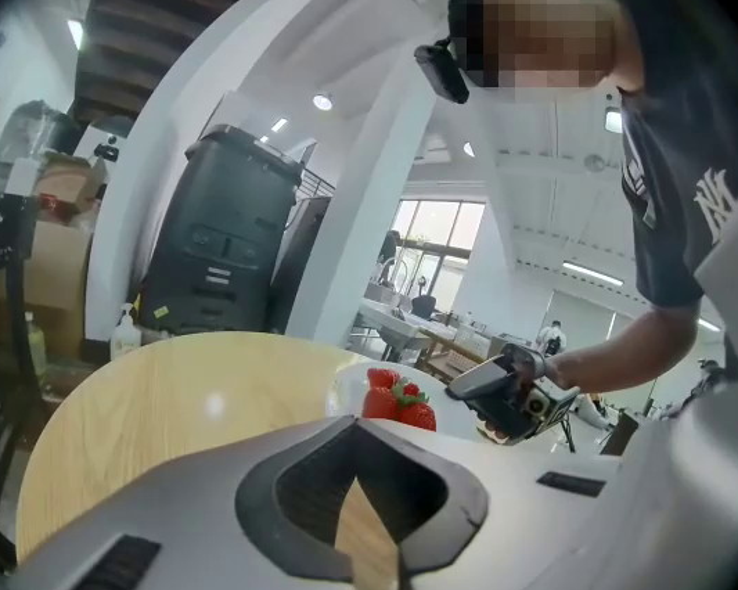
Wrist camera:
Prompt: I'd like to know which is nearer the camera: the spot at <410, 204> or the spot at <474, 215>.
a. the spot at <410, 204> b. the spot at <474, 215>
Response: b

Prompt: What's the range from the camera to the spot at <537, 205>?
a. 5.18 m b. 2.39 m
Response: b

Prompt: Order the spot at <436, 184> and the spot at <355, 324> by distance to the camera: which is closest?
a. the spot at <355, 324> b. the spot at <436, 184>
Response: a

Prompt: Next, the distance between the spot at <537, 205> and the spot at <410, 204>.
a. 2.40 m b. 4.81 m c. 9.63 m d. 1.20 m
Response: b

